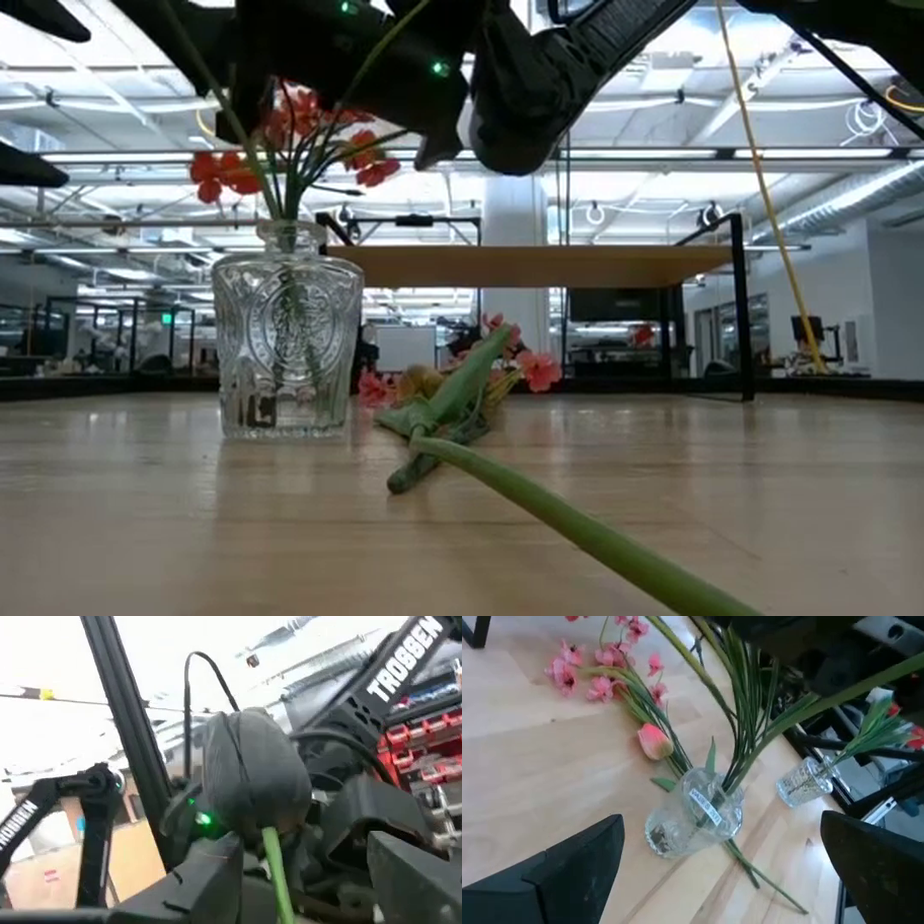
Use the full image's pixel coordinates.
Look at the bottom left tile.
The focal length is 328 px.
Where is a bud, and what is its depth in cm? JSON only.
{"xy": [253, 776], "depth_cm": 10.6}
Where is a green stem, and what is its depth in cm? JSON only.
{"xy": [282, 887], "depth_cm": 10.3}
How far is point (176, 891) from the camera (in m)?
0.065
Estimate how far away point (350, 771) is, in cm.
25.2
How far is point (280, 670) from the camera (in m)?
4.496
